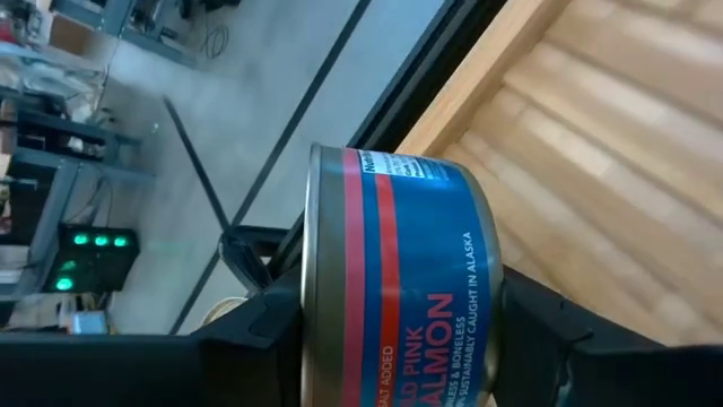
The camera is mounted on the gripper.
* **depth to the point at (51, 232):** 2.6 meters
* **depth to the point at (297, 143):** 1.6 meters
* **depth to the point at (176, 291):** 2.2 meters
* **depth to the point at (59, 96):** 3.4 meters
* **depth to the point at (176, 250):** 2.3 meters
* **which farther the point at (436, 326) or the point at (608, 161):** the point at (608, 161)
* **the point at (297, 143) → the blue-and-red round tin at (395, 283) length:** 1.6 meters
